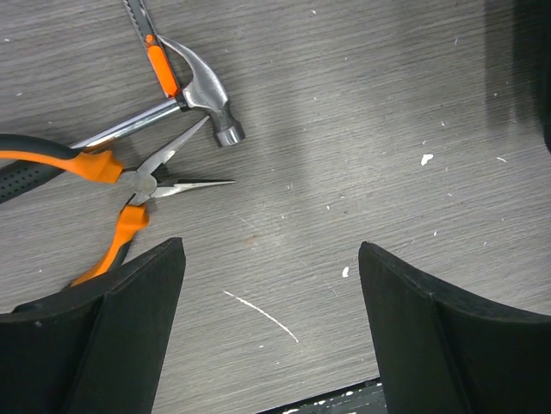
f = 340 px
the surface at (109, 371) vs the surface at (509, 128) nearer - the surface at (109, 371)
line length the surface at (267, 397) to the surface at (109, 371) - 25.0 centimetres
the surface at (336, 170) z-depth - 24.5 centimetres
